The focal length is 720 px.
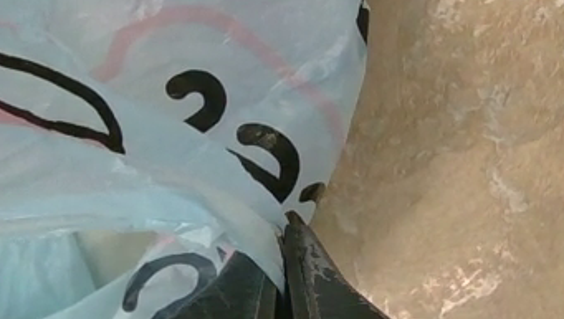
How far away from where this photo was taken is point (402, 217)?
0.795ft

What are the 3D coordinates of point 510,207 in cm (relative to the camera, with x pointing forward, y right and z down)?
(22.7, 7.2, 1.5)

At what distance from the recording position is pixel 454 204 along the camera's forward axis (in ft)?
0.768

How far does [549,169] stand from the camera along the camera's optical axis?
0.219m

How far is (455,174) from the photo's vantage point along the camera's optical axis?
231 millimetres

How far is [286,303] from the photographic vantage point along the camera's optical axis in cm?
10.1

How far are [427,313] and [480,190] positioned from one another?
49mm

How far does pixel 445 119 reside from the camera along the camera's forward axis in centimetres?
22.7

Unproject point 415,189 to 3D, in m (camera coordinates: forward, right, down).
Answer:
(0.238, 0.044, 0.010)

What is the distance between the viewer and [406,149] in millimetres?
235

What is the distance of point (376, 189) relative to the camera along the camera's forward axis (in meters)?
0.243

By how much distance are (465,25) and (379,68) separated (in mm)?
31

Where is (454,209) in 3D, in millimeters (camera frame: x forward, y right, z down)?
(235, 56, 16)

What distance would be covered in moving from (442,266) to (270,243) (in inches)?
5.02

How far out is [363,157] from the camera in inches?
9.48
